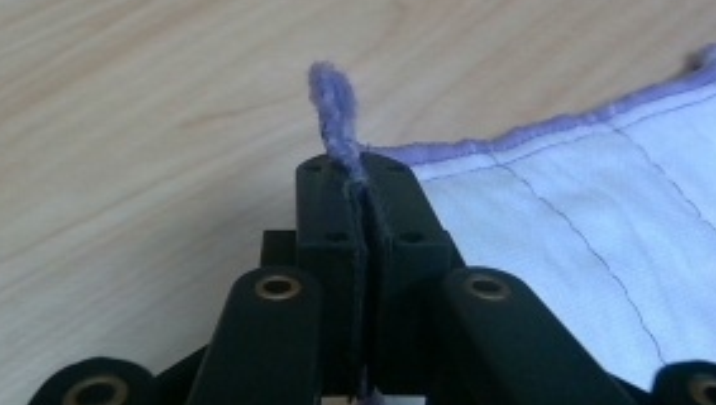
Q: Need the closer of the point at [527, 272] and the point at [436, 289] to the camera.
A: the point at [436, 289]
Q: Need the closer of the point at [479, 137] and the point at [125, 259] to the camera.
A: the point at [125, 259]
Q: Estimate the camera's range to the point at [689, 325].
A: approx. 15.2 cm
